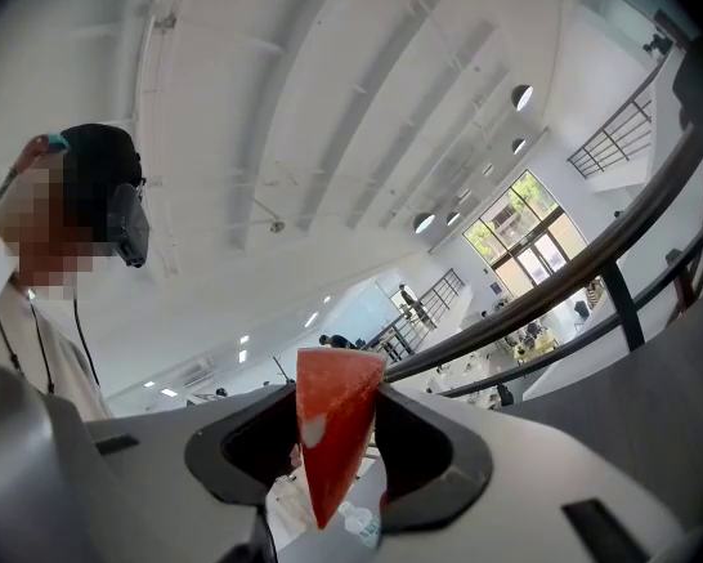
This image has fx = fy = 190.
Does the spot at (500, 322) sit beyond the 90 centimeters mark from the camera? Nope.
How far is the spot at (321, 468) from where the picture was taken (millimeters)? 67 millimeters.
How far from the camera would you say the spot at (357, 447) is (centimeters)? 7.8 centimeters.
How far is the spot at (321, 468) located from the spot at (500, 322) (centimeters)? 65.6 centimeters.
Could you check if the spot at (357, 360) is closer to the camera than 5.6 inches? Yep.
